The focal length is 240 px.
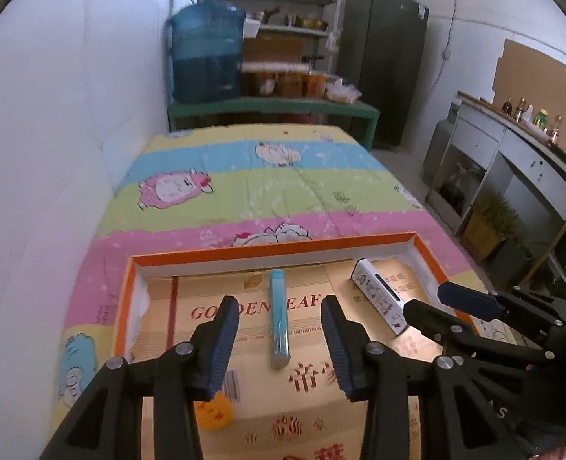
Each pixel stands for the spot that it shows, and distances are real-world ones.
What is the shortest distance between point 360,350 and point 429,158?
5.934 ft

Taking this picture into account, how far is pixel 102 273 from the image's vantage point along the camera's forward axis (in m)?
0.205

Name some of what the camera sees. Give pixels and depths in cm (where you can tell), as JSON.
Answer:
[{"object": "striped cartoon quilt", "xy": [245, 185], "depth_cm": 34.5}, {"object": "shallow orange-rimmed tray", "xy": [269, 250], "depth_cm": 21.7}, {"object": "long white box", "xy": [379, 303], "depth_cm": 19.7}, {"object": "small orange ball", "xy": [216, 417], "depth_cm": 11.5}, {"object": "blue water jug", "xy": [206, 52]}, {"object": "slim teal box", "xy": [279, 319], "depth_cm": 16.7}]

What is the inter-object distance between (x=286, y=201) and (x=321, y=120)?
75.65 inches

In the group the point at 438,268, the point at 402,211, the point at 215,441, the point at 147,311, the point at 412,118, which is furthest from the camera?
the point at 412,118

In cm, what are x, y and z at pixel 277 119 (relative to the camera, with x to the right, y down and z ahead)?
(-3.0, -61.8, 124.8)

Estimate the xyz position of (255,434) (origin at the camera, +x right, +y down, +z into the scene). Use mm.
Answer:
(-18, 137, 118)

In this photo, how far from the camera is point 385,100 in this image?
5.514 feet

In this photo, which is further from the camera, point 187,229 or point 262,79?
point 262,79

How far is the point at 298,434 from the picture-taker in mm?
121

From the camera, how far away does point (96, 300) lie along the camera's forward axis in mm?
181

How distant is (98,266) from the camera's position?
21.1 centimetres

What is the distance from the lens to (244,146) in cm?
45.4

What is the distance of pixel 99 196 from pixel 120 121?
16.6 cm

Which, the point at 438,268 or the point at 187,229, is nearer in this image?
the point at 438,268

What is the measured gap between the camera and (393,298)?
184mm

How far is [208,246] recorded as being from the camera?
250 millimetres

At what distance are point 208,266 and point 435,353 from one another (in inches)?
9.00
